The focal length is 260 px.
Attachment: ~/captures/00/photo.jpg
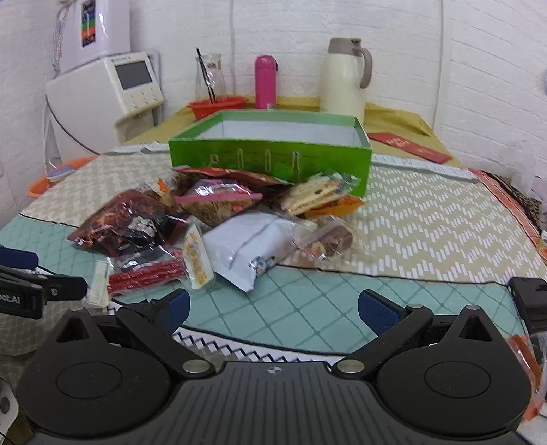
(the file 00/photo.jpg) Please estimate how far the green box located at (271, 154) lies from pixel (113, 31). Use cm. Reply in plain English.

Going straight from the green box located at (271, 154) to pixel (113, 31) covers 78.7 cm.

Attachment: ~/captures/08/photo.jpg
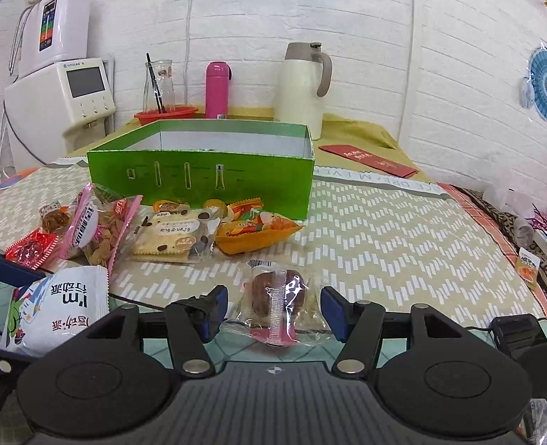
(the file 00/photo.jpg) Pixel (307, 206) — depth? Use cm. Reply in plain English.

The range from the camera to pixel (307, 206) is 25.4 cm.

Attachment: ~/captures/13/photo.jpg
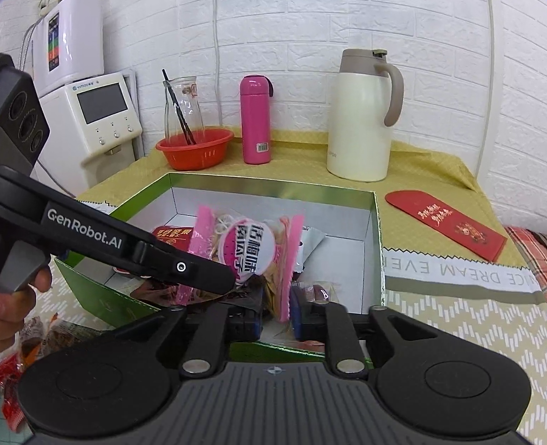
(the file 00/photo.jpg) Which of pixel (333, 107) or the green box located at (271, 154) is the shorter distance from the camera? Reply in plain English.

Looking at pixel (333, 107) and the green box located at (271, 154), what sits nearer the lens is the green box located at (271, 154).

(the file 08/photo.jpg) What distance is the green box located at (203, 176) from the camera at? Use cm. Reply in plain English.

Seen from the camera, the green box located at (203, 176) lies at a depth of 26.6 cm.

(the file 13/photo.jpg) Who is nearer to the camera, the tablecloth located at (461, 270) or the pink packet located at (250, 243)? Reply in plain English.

Out of the tablecloth located at (461, 270) and the pink packet located at (250, 243), closest to the camera is the pink packet.

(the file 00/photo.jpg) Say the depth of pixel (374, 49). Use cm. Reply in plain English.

The z-distance from the camera to pixel (374, 49) is 63.1 cm.

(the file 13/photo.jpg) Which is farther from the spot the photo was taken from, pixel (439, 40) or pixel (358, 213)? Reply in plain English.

From the camera's viewpoint, the farther of pixel (439, 40) and pixel (358, 213) is pixel (439, 40).

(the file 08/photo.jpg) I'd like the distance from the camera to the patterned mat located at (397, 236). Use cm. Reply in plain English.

The photo places the patterned mat located at (397, 236) at a depth of 26.9 cm.

